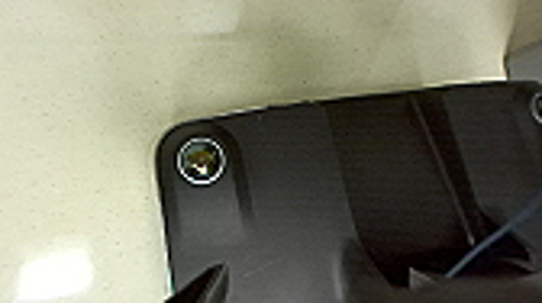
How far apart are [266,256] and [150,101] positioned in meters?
0.436

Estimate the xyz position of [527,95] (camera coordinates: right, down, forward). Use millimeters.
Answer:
(410, -91, 466)

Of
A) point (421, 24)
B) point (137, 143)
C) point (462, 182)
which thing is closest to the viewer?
point (462, 182)

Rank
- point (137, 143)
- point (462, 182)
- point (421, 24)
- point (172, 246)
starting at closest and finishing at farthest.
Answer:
1. point (172, 246)
2. point (462, 182)
3. point (137, 143)
4. point (421, 24)

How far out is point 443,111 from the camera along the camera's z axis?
439 mm

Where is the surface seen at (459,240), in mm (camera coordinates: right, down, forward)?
(270, 127, 418)

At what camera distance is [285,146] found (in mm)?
371

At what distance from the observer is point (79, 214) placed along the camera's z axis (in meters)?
0.568

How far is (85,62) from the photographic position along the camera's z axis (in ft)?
1.971

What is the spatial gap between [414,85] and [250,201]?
2.083ft

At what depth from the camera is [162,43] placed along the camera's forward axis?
0.639 metres

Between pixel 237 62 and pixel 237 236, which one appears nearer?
pixel 237 236

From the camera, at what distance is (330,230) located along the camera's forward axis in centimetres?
35.9

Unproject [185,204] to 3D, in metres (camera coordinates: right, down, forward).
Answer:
(-0.098, 0.061, 0.336)

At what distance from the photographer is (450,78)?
0.805 m

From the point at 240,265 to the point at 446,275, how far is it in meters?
0.264

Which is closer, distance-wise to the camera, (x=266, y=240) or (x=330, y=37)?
(x=266, y=240)

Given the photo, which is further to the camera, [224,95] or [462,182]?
[224,95]

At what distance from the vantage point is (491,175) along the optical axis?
42.5cm

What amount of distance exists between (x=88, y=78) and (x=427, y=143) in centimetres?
64.8

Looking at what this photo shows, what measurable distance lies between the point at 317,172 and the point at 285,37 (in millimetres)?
453

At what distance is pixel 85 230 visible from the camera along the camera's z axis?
0.568 m

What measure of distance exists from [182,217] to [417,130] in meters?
0.374
